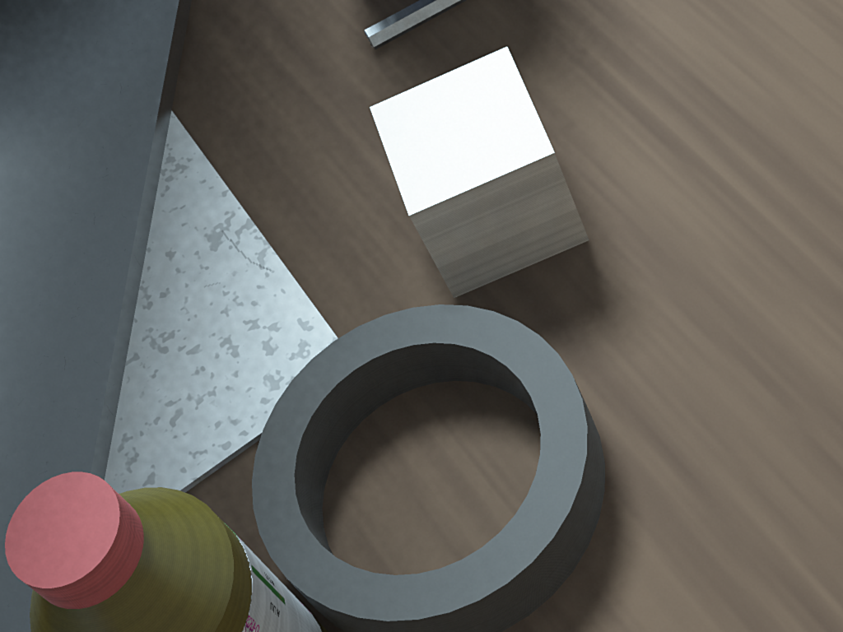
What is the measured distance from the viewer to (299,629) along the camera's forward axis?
45.1cm

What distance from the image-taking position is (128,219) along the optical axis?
588 mm

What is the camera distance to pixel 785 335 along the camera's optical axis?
1.629 ft

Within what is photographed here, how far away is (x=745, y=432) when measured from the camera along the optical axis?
484 millimetres

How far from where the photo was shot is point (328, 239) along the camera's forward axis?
570 millimetres

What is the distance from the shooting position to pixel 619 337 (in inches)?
20.23

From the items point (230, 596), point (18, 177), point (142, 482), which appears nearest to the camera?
point (230, 596)

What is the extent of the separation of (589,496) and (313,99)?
207mm

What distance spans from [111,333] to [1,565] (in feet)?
0.28

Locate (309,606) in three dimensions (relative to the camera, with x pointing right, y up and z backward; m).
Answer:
(-0.034, -0.088, -0.498)

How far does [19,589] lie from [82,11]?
9.74 inches

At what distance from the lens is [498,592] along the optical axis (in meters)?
0.46

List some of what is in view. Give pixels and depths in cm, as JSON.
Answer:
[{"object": "cube", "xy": [478, 173], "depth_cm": 50.3}]

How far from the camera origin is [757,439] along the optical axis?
481 mm

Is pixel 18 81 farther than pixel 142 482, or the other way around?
pixel 18 81

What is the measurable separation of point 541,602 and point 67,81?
29.2cm

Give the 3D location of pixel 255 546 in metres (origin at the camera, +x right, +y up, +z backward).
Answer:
(-0.052, -0.072, -0.514)

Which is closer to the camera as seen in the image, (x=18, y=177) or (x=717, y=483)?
(x=717, y=483)
